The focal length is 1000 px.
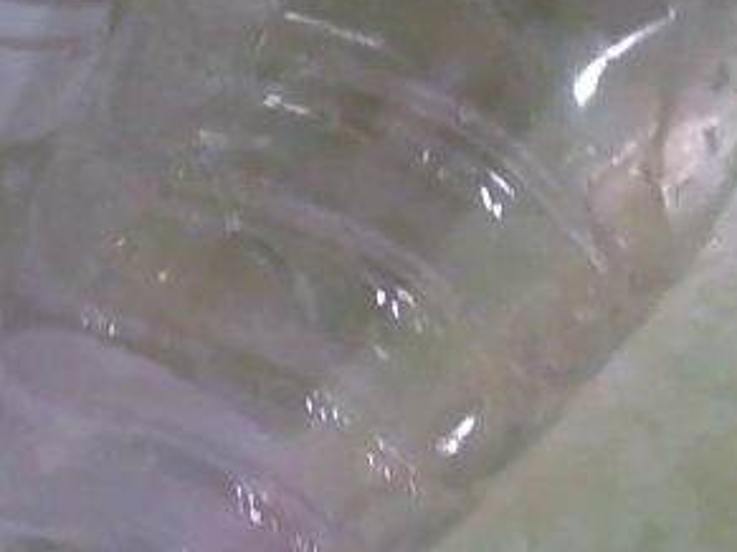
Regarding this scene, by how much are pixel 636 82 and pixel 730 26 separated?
0.56 inches

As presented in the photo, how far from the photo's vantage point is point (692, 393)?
16.4cm

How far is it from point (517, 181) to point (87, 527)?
0.07 meters

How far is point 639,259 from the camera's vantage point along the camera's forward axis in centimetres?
15.2

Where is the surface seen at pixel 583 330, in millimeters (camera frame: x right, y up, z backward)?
(34, -8, -158)

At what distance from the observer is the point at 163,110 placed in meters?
0.14

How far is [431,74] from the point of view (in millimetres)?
132

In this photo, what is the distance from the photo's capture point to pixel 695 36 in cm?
13.2

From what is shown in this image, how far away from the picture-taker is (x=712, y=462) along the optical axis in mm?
171

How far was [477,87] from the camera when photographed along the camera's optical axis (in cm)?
13.3

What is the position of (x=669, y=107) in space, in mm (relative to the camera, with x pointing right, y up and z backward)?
(42, 24, -137)

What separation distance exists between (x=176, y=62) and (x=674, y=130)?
0.07 metres

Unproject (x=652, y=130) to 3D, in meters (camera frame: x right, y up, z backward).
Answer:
(0.040, 0.021, -0.139)

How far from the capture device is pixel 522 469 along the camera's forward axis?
17.4cm

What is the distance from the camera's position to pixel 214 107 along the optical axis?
0.13 m

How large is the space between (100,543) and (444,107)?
0.07 meters
